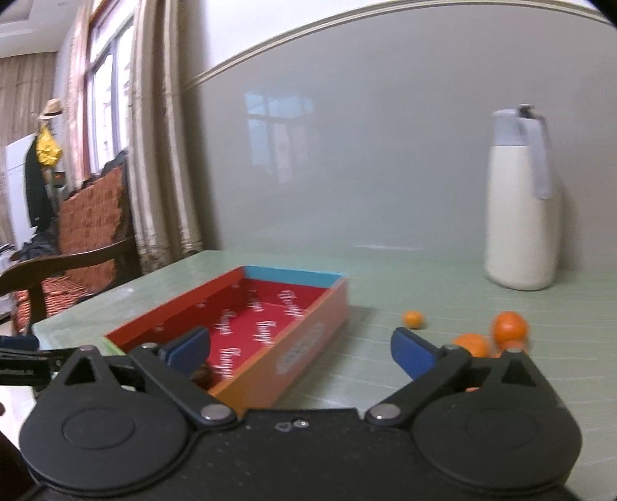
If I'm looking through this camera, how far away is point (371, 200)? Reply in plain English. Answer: From the viewpoint of this photo, point (371, 200) is 56.9 centimeters away.
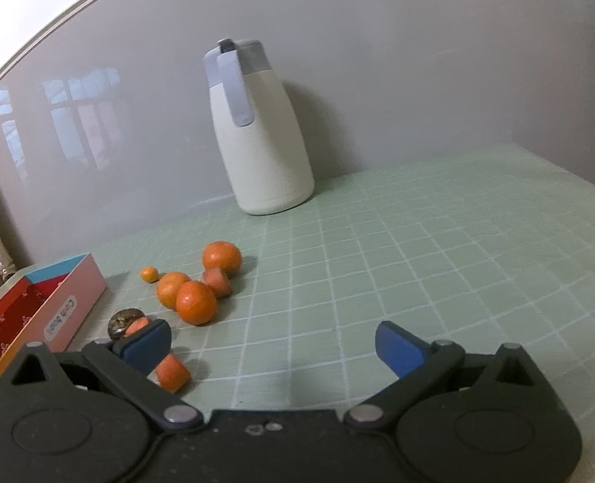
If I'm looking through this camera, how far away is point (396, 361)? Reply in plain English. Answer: From the viewpoint of this photo, point (396, 361) is 11.2 centimeters away.
